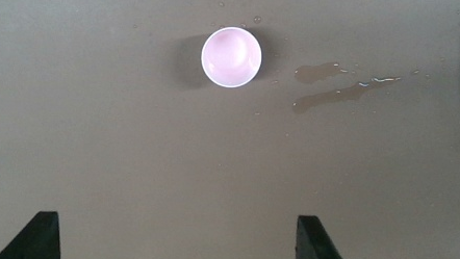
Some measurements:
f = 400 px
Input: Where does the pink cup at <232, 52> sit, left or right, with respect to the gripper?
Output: Right, as far as I can tell.
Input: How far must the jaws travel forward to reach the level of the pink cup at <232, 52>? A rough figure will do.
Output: 416 mm in the pointing direction.
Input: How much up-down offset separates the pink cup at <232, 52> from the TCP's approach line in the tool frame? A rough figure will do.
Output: That's 73 mm up, gripper frame.
